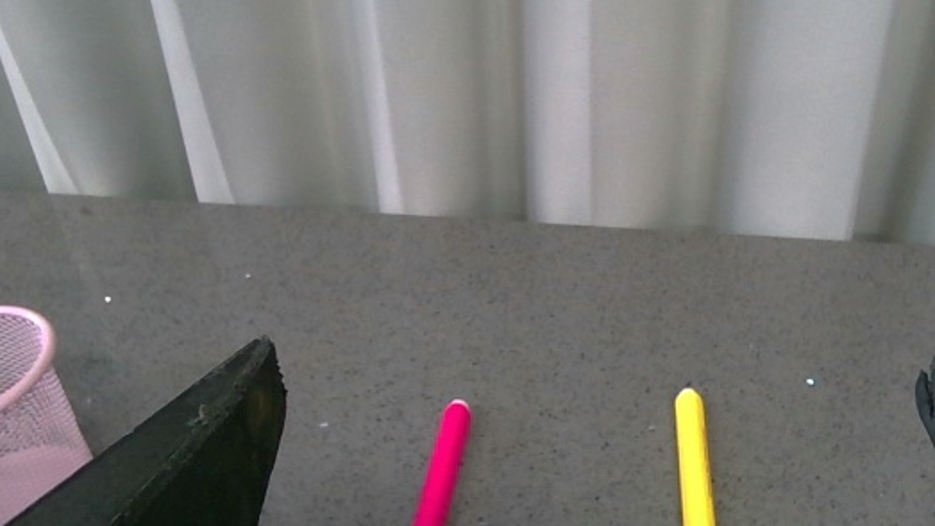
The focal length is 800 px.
Along the gripper frame's vertical axis, how far is the pink pen from where the gripper points? No need to be exact.
Answer:
Down 28 cm.
How far do I need to slide sideways to line up with the pink pen? No need to be exact.
Answer:
Left 6 cm.
Does the yellow marker lie left or right of the jaws?
Answer:
Right.
